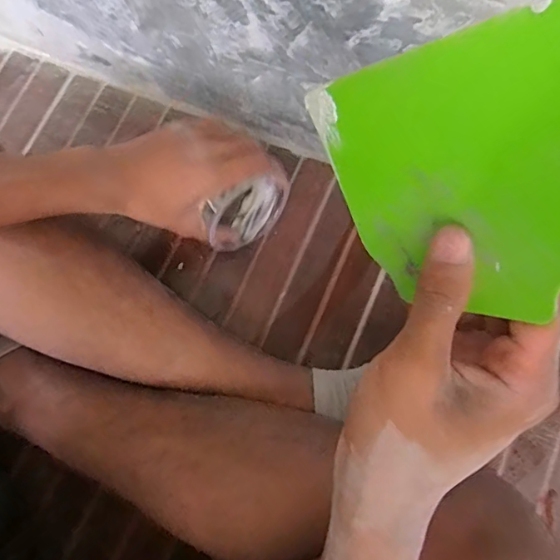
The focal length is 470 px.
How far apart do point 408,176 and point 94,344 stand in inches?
10.92

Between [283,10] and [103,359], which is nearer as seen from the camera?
[283,10]

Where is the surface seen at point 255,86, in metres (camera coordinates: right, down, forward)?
(-0.022, -0.169, 0.409)

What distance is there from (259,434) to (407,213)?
0.206 metres

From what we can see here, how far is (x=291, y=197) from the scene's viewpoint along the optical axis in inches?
18.63

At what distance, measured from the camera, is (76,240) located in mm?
373

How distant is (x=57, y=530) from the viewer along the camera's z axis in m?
0.407

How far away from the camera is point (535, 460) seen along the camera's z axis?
0.408 meters

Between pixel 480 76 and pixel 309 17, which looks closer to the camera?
pixel 480 76

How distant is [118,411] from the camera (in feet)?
1.172

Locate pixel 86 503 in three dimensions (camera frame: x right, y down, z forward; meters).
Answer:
(-0.170, 0.196, 0.420)

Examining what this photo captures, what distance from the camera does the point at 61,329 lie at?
36.3cm

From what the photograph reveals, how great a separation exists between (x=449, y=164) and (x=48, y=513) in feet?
1.407

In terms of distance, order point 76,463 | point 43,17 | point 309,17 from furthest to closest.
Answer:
1. point 43,17
2. point 76,463
3. point 309,17

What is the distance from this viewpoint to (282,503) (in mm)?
297

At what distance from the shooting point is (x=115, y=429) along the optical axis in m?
0.348

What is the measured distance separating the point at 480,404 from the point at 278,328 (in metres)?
0.280

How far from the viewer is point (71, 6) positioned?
41.1cm

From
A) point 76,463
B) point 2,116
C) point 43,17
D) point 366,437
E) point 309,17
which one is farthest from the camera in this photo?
point 2,116

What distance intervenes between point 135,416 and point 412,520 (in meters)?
0.228

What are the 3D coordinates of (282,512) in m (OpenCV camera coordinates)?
(0.002, 0.146, 0.296)

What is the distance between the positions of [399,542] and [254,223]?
319 millimetres

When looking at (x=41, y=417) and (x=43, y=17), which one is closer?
(x=41, y=417)
